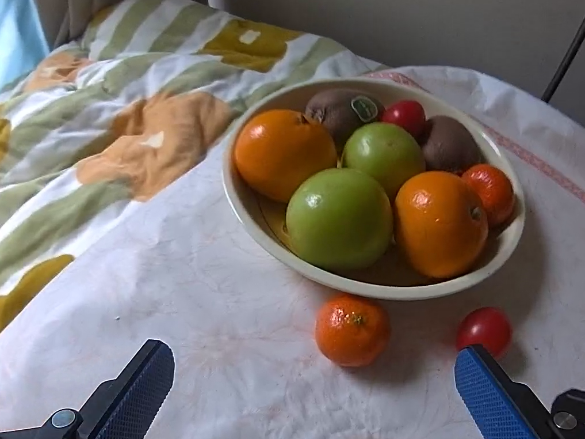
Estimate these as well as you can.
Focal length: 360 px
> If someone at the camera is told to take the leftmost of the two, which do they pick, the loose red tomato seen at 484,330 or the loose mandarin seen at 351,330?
the loose mandarin
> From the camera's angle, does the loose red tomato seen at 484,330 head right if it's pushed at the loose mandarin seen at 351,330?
no
